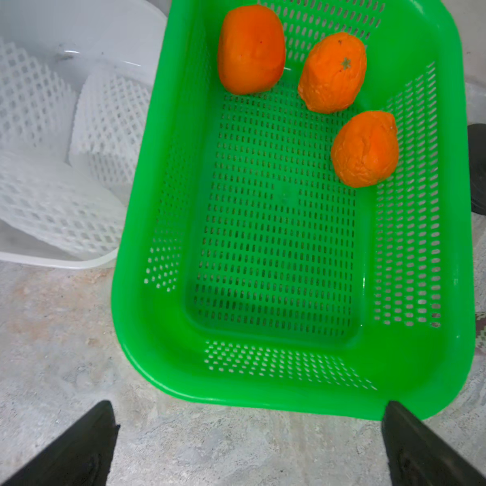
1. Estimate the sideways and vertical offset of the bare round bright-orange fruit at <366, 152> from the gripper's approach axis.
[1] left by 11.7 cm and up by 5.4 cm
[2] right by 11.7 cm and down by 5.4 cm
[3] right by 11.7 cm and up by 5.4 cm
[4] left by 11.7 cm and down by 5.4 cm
[3] right by 11.7 cm and up by 5.4 cm
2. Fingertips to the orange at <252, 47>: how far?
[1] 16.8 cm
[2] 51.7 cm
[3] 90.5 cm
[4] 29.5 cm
[4] 29.5 cm
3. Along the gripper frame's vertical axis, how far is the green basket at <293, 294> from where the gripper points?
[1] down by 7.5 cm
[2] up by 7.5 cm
[1] down by 7.5 cm
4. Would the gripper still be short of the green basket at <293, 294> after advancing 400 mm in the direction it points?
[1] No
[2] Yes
[1] No
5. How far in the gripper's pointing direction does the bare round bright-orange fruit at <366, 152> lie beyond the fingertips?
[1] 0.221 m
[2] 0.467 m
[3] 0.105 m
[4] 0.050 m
[1] 0.221 m
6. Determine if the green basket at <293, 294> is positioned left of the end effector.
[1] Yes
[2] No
[2] No
